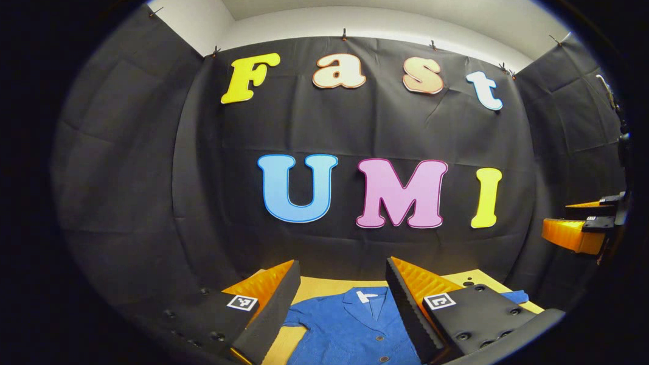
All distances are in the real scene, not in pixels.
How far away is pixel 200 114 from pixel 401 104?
935mm

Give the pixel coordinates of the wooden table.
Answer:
[324,286]

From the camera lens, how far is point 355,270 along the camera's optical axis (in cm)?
75.8

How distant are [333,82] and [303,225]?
67.2 cm

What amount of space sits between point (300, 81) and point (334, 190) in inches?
21.33

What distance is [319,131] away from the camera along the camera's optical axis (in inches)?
28.86

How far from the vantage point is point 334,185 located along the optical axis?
0.740 meters

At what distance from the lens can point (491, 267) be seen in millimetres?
640

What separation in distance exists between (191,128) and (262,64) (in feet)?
1.623

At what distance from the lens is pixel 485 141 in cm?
60.4

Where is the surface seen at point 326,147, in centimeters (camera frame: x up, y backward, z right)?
(15.2, -73.3, 0.6)

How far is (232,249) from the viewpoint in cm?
81.3

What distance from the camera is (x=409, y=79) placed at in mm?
648

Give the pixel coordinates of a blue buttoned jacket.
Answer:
(350,336)

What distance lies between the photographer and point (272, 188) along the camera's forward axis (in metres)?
0.760

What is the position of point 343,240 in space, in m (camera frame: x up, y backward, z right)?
(-0.268, -0.755, 0.073)
